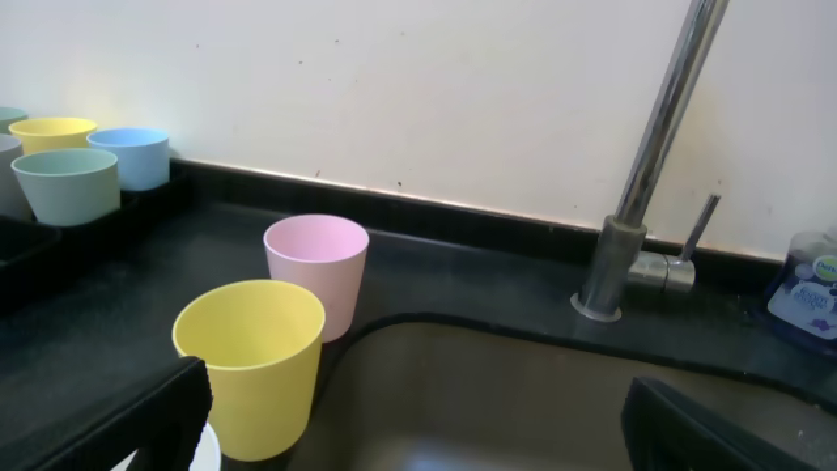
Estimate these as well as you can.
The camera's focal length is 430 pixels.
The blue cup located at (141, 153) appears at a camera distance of 0.449 metres.
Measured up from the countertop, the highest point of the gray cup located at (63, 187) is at 0.086 metres.
